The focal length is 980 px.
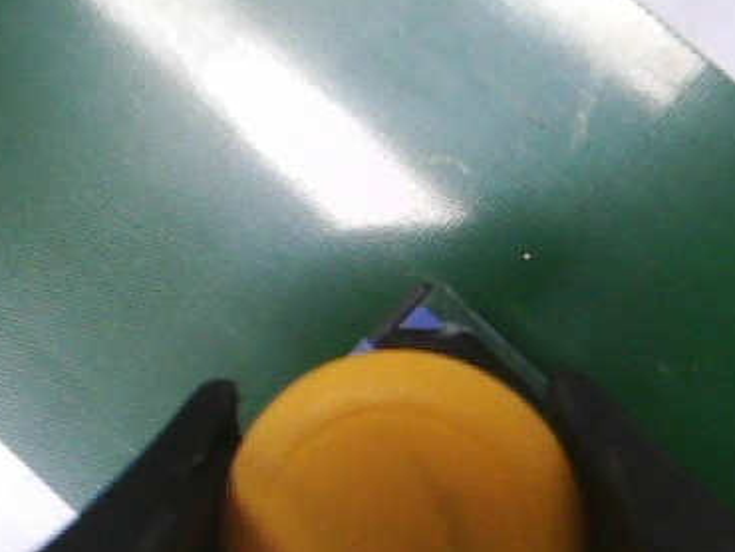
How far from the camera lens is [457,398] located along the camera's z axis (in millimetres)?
97

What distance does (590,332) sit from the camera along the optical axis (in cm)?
19.2

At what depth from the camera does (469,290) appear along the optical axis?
19.4 cm

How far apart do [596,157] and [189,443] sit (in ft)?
0.387

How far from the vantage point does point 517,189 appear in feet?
0.632

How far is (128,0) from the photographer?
0.648 feet

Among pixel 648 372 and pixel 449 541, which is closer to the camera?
pixel 449 541

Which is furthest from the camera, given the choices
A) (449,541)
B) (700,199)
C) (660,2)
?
(660,2)

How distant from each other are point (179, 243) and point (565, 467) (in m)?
0.116

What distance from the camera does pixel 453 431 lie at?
95 mm

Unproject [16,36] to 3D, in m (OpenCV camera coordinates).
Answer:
(-0.072, -0.049, 0.199)

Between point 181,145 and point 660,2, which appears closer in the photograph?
point 181,145

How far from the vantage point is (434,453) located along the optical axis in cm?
9.4

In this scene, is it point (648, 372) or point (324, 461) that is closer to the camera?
point (324, 461)

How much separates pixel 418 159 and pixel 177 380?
0.065 m

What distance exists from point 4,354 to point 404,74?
0.098 m

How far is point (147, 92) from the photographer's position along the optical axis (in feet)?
0.649

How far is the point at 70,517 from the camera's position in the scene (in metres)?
0.275

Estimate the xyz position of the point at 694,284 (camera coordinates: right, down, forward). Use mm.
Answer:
(63, 2, 189)

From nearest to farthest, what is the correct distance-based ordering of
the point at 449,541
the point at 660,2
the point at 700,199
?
the point at 449,541
the point at 700,199
the point at 660,2

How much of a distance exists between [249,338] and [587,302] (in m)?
0.067

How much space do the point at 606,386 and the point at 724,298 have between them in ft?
0.092

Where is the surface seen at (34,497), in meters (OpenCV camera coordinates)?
(-0.090, 0.059, 0.276)
